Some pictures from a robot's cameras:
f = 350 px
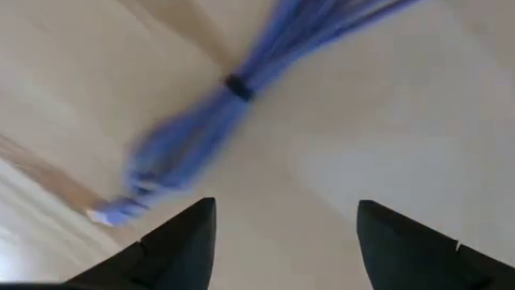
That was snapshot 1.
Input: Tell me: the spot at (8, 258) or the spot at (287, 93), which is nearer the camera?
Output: The spot at (287, 93)
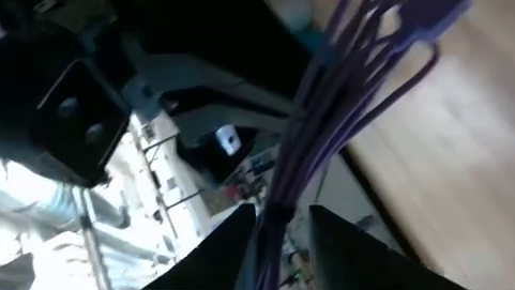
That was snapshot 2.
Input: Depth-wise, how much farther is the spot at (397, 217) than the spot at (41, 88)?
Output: 16.0 inches
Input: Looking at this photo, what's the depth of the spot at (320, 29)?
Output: 19.9 inches
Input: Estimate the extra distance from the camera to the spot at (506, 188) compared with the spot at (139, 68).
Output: 6.1 inches
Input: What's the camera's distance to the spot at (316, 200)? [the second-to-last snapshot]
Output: 6.4 inches
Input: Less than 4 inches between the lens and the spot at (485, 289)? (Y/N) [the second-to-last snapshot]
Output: Y
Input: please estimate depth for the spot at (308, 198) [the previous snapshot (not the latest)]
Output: 6.4 inches
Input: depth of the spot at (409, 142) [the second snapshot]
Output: 16.2 inches
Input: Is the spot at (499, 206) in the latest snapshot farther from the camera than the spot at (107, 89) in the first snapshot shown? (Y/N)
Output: Y
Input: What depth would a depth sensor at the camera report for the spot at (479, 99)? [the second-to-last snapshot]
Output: 5.7 inches
